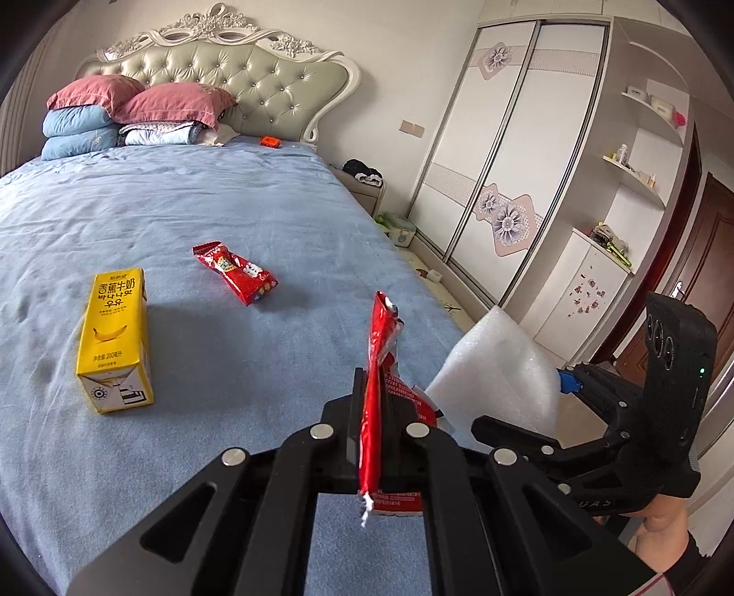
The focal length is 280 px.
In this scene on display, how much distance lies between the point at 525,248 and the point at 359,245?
1142 mm

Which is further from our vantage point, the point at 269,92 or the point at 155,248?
the point at 269,92

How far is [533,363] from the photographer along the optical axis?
0.543 feet

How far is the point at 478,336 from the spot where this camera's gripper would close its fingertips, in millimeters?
77

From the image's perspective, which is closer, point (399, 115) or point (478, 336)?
point (478, 336)

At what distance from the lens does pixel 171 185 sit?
1.524ft

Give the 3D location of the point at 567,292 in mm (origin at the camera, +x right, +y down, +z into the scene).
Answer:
(1032, -76, 1204)

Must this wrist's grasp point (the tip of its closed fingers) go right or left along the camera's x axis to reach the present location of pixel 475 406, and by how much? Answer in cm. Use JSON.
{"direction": "right", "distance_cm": 6.2}

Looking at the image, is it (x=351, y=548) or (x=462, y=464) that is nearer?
(x=462, y=464)

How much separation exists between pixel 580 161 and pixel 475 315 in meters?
1.02

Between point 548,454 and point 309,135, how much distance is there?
6.258 ft

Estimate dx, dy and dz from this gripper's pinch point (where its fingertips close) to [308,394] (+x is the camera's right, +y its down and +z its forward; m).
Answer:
(-0.043, 0.029, 0.066)

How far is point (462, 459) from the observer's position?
0.06 meters

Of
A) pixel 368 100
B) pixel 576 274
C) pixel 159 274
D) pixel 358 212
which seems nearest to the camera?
pixel 159 274

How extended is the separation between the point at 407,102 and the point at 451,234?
1055 mm

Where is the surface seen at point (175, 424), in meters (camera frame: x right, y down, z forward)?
(-0.121, 0.073, 0.134)

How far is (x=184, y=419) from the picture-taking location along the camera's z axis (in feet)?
0.46

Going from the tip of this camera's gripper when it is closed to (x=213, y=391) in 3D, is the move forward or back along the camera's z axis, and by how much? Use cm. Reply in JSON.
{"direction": "forward", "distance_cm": 3.7}

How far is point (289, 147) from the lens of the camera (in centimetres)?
130.7

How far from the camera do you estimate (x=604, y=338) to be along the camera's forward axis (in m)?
1.35

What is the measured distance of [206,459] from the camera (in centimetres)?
12.7

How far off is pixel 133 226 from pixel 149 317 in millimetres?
232

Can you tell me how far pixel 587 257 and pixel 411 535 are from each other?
148.6 centimetres

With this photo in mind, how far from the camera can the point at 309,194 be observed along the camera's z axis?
2.117 ft

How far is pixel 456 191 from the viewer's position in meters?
1.71

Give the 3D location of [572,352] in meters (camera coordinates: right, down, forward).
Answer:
(1.148, 0.257, 1.277)

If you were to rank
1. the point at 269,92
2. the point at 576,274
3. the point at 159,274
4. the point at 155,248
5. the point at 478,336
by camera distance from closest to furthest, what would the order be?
the point at 478,336
the point at 159,274
the point at 155,248
the point at 576,274
the point at 269,92
